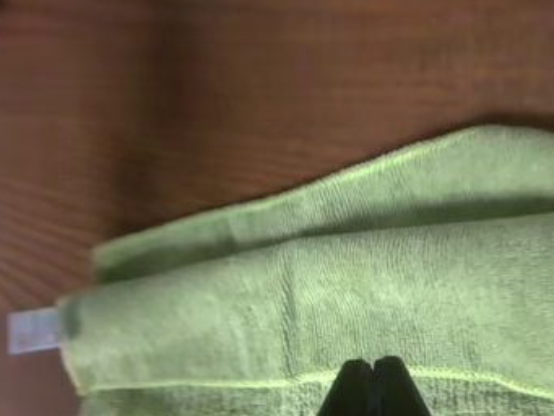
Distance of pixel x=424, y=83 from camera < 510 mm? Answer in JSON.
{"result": true}
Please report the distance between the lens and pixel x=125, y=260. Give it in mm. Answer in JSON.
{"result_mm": 324}
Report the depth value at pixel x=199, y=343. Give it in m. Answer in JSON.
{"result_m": 0.270}
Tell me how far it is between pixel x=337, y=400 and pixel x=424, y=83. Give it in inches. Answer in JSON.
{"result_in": 6.6}
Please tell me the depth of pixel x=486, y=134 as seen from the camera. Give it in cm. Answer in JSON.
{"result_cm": 19.1}
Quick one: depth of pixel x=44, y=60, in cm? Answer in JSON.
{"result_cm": 37.8}
